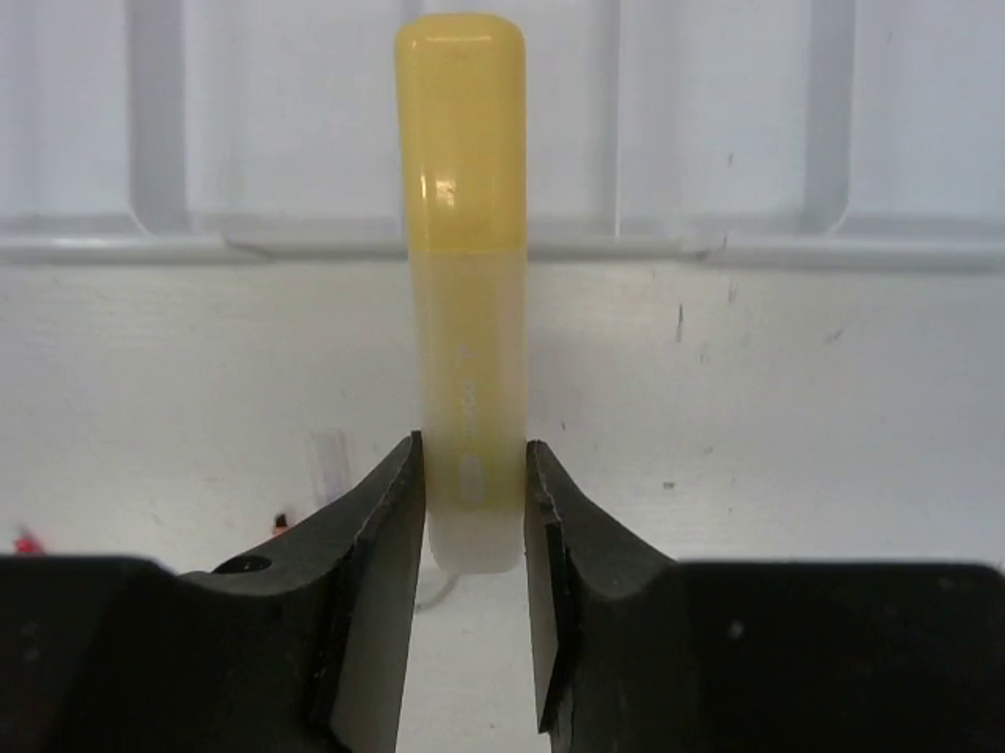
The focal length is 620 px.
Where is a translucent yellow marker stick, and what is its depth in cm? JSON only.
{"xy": [462, 110], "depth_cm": 11.9}
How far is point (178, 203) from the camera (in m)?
0.27
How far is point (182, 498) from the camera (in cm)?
27.9
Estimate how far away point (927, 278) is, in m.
0.25
